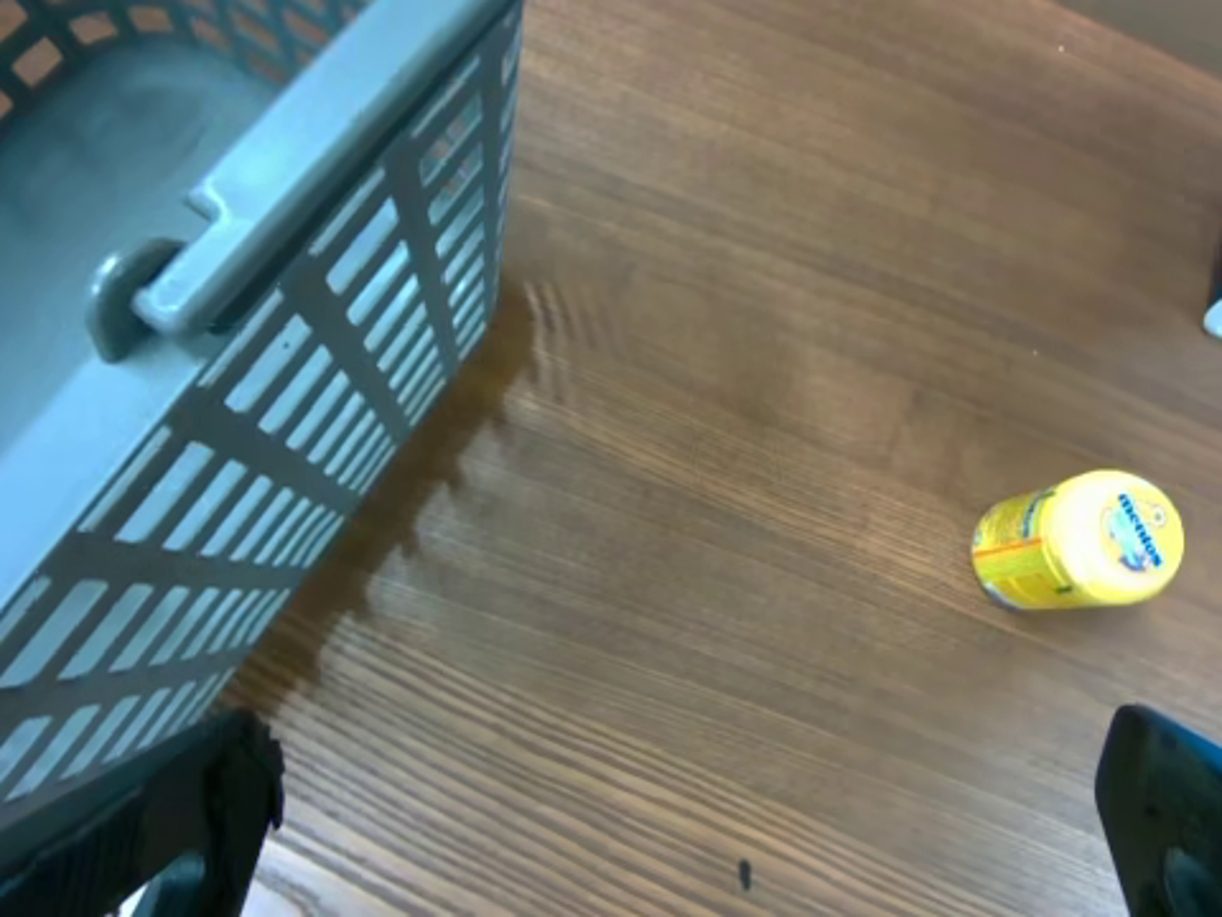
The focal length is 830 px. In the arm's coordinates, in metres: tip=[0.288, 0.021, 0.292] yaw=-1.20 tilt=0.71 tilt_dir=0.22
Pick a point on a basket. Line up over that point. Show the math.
Basket: pixel (174, 393)
Where the gripper would land: (601, 684)
Gap right in the picture ≈ -0.077 m
Gap up in the picture ≈ 0.049 m
Picture right, in the arm's axes = (cos(yaw), sin(yaw)) = (cos(-1.20), sin(-1.20)) = (0.362, -0.932)
Picture up, in the arm's axes = (-sin(yaw), cos(yaw)) = (0.932, 0.362)
Move = gap right × picture right + gap up × picture up = -0.077 × (0.362, -0.932) + 0.049 × (0.932, 0.362) = (0.018, 0.090) m
Target = tip + move = (0.288, 0.021) + (0.018, 0.090) = (0.306, 0.111) m
Distance to move = √(0.018² + 0.090²) = 0.092 m
Lined up before the move (within 0.02 m)? 0.092 ≥ 0.02, so no
